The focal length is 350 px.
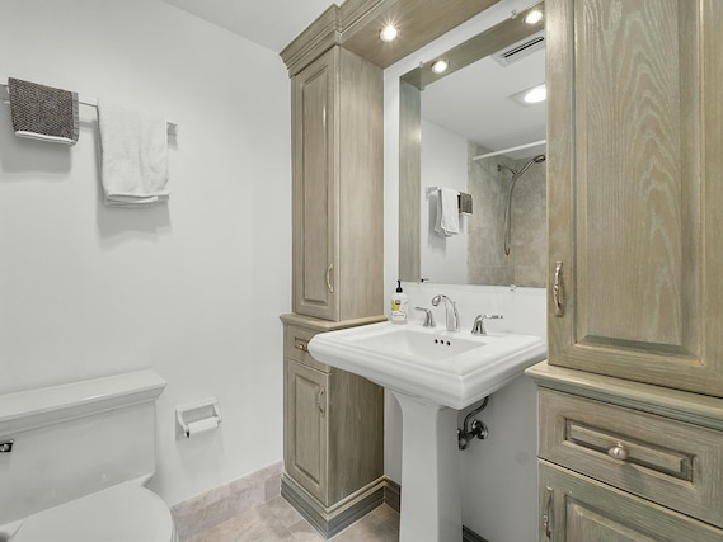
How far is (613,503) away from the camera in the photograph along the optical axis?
2.66 feet

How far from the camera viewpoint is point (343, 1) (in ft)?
5.29

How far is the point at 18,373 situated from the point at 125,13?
1.53 meters

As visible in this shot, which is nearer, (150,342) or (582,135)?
(582,135)

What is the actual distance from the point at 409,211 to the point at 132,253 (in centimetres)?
132

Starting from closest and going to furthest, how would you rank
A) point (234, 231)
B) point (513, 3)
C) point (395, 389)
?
point (395, 389)
point (513, 3)
point (234, 231)

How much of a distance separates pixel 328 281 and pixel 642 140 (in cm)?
129

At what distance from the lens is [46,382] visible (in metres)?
1.32

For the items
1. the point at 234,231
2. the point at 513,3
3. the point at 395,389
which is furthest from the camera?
the point at 234,231

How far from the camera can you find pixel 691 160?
0.75 m

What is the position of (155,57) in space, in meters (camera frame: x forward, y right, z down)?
(1.57, -0.94, -0.97)

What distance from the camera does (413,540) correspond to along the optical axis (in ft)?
4.47

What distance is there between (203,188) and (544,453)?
1713 millimetres

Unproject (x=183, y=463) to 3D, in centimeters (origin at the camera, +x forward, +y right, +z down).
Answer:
(165, -85, 92)

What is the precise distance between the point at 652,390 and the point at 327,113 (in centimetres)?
164

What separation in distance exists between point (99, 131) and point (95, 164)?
133mm

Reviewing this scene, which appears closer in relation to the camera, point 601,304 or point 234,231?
point 601,304

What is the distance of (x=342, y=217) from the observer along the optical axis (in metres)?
1.75

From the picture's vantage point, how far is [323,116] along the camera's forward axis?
1.78 meters

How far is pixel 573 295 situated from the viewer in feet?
3.01

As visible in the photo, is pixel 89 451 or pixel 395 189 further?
pixel 395 189

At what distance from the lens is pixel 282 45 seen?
1.92 meters

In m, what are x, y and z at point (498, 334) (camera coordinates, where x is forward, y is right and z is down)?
(1.45, 0.55, 0.26)
